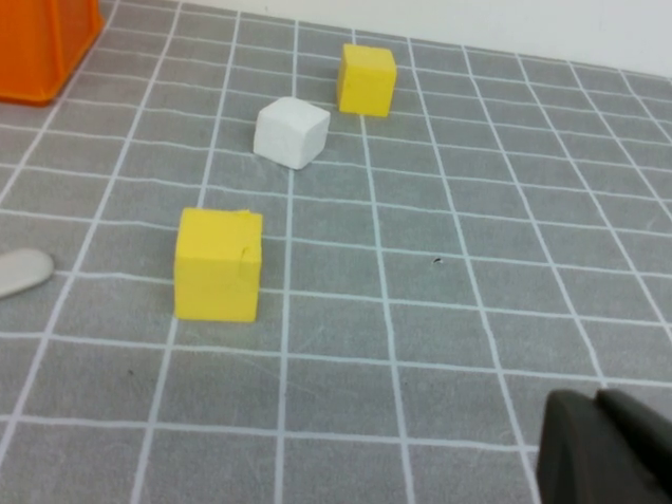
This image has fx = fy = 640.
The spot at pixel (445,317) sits 0.307 m from the camera.
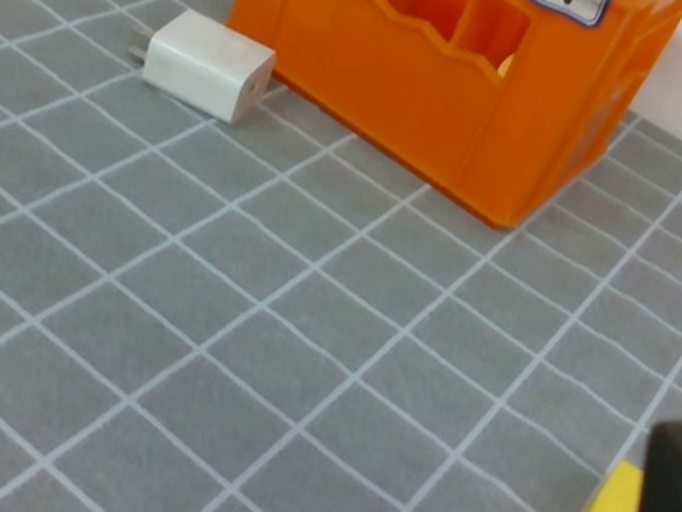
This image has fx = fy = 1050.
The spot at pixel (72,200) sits 0.425 m from the camera.
